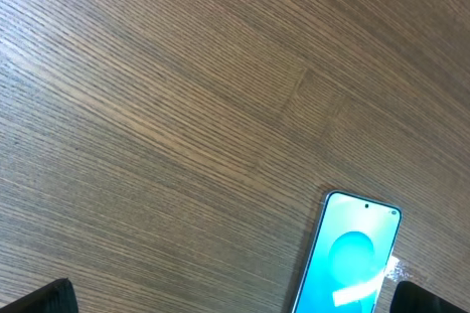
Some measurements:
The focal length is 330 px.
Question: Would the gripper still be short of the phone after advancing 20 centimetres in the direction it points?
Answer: No

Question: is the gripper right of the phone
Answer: No

